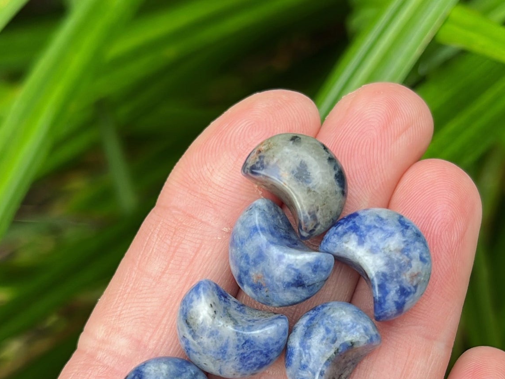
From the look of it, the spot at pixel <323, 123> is 16.5 cm from the camera.
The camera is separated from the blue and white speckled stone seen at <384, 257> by 15.1 cm.
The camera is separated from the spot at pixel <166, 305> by 15.9 cm.
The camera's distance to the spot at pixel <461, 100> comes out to 16.7 cm.
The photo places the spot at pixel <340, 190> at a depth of 15.6 cm.
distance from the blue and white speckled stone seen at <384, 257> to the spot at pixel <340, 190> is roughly 1.4 cm
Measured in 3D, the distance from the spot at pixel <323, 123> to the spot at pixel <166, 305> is 4.2 cm.
